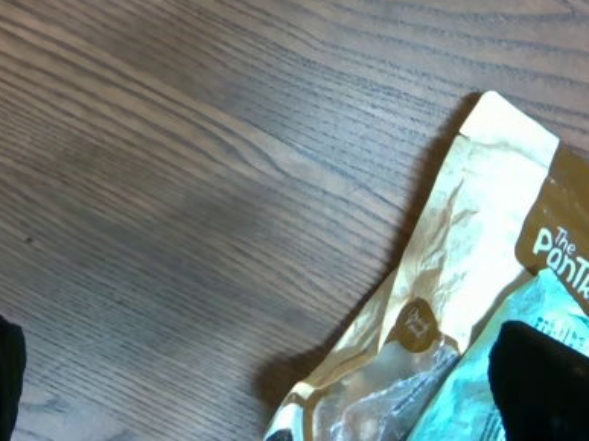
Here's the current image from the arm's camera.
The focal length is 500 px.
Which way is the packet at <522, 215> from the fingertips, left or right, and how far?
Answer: Right by 0.123 metres
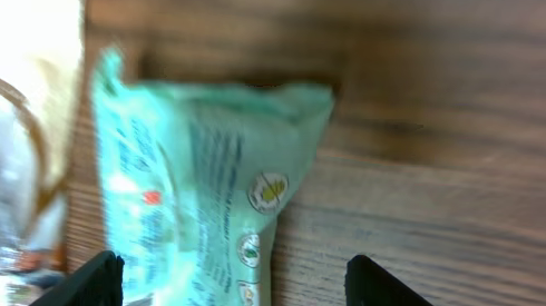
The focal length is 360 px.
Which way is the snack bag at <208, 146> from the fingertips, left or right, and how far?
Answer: Left by 0.009 metres
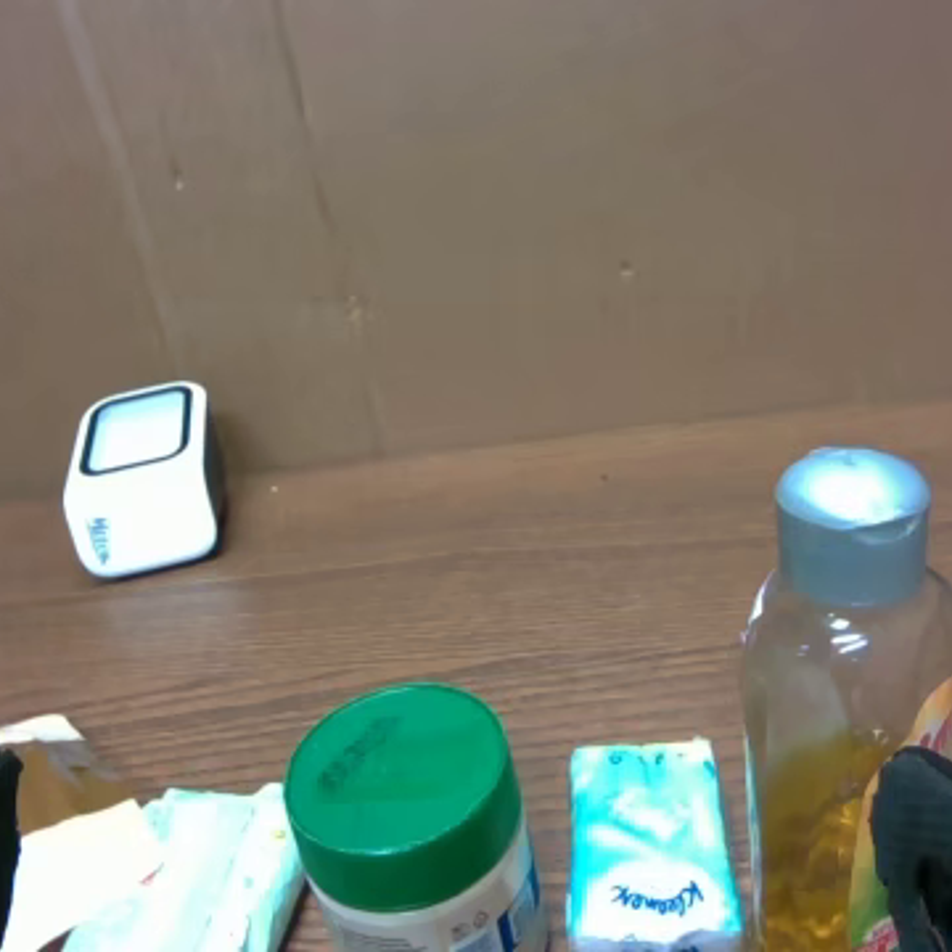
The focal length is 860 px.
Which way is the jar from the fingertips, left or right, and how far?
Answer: Left by 0.017 metres
